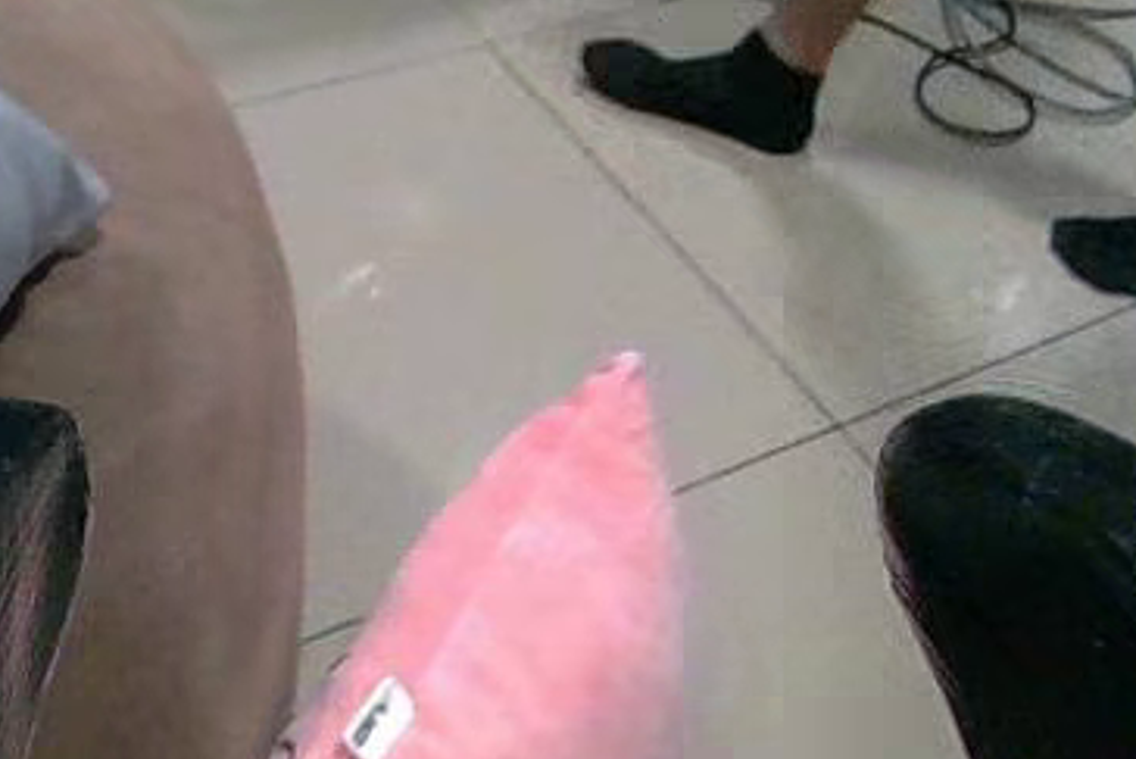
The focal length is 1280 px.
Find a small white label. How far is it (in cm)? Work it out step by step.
Position in the image: (388, 713)
Edges: (353, 758), (406, 692)
Span in the image = √((406 - 353)² + (758 - 692)²) = 85 px
Physical span ≈ 2.9 cm
Distance = focal length × physical span / span in the image = 1280 × 2.9 / 85 = 43.7 cm
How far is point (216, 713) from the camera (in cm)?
42.0
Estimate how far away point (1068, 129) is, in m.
1.285
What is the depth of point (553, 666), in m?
0.462
